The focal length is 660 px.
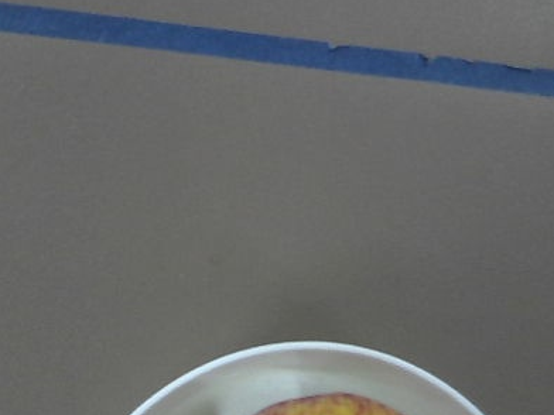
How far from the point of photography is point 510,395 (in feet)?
0.667

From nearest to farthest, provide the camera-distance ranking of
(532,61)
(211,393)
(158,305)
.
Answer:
(211,393), (158,305), (532,61)

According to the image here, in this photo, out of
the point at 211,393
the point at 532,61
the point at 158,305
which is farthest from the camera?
the point at 532,61

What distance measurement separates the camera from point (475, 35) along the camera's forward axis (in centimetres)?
22.0

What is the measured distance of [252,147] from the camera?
0.210m

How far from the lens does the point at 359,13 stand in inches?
8.62

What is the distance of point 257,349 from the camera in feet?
0.547

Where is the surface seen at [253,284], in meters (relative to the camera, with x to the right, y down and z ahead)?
(-0.007, 0.024, 0.203)

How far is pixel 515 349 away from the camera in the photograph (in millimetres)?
205

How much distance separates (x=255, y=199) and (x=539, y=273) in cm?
9.4

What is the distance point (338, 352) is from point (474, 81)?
10.5 cm

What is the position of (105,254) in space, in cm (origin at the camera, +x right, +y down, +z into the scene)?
(-5.2, 1.4, 20.1)

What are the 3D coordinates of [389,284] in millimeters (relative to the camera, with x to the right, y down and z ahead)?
(35, 24, 206)

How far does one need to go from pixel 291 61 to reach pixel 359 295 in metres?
0.079

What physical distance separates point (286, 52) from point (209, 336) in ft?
0.310

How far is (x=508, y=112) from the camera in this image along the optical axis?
0.218 m

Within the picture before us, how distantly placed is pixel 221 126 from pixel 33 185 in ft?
0.199

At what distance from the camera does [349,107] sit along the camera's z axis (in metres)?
0.214

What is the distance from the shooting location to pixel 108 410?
0.195 metres

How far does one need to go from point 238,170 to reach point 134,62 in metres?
0.048

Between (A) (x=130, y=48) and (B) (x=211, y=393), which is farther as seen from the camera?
(A) (x=130, y=48)

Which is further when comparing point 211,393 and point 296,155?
point 296,155
